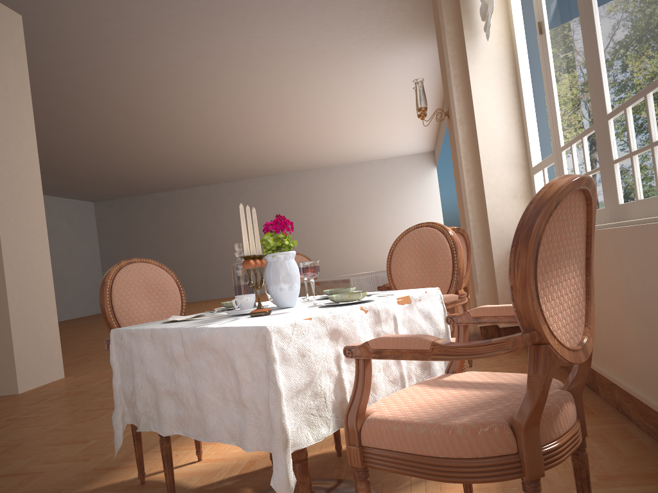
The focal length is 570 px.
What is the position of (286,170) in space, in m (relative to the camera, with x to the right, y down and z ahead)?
(-1.40, -2.77, 18.97)

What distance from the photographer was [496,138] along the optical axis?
440 centimetres

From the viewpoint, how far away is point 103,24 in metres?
6.89

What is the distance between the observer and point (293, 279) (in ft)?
5.86

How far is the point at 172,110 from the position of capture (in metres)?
10.7

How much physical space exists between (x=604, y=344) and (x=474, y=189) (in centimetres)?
224

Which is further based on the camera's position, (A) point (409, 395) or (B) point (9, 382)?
(B) point (9, 382)

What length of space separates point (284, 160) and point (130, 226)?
689cm

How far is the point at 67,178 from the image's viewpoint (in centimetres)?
1574

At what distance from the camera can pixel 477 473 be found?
119 centimetres

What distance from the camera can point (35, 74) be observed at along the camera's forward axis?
8.19 meters

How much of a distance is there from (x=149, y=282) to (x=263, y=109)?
9.44 metres

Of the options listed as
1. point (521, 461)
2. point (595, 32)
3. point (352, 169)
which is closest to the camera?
point (521, 461)

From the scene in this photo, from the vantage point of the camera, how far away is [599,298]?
2.56 m

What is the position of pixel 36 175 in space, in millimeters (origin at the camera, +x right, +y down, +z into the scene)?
(-2862, -762, 5571)

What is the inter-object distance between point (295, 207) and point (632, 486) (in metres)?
18.0

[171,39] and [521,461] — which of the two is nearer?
[521,461]

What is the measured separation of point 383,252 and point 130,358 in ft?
57.4

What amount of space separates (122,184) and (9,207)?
13221 millimetres

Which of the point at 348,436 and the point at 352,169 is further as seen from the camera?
the point at 352,169

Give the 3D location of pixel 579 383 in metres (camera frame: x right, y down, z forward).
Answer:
(0.61, 0.32, 1.38)

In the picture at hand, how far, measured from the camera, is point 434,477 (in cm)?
122

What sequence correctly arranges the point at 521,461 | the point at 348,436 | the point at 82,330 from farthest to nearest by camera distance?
the point at 82,330 → the point at 348,436 → the point at 521,461
